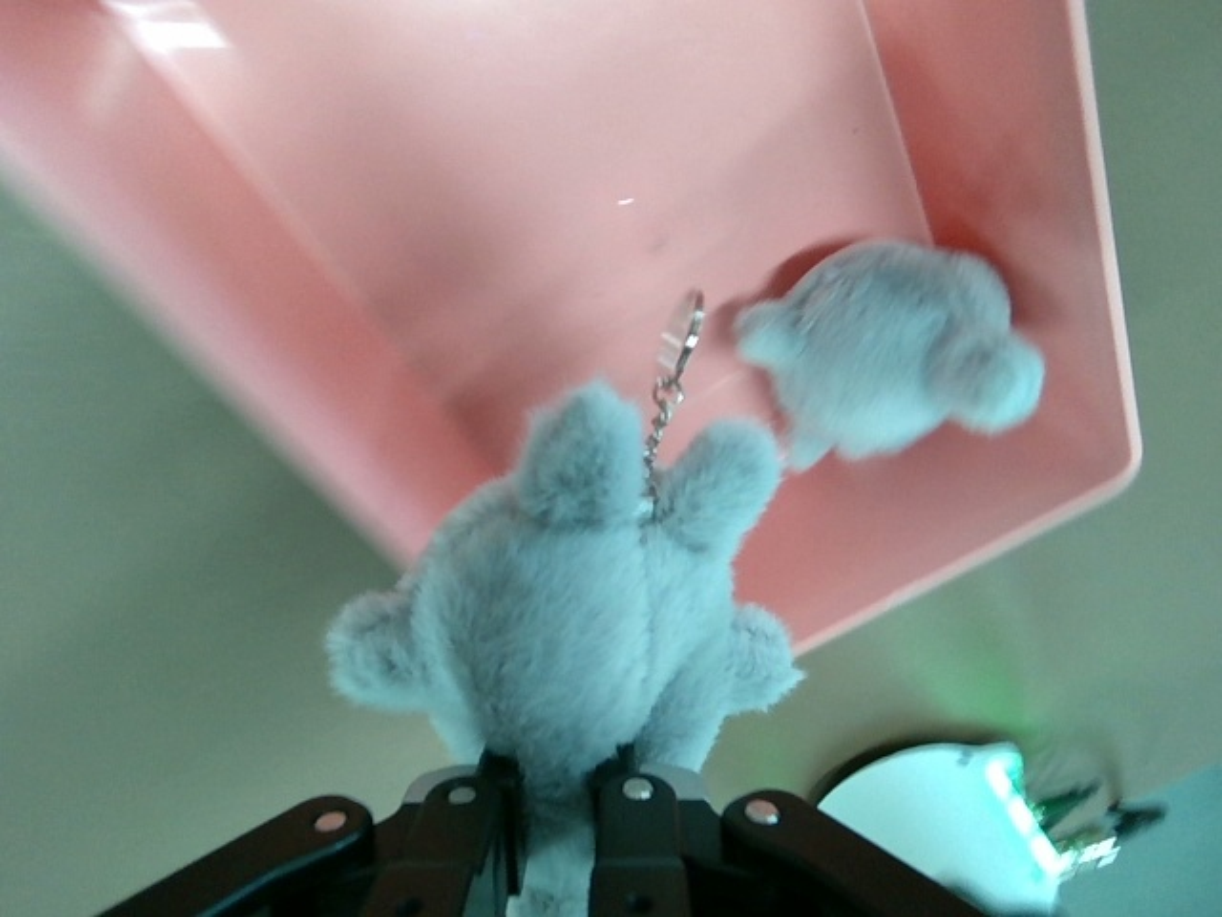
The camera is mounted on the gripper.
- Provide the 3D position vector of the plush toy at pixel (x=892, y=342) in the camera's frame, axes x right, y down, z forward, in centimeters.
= (9.8, -4.2, 26.0)
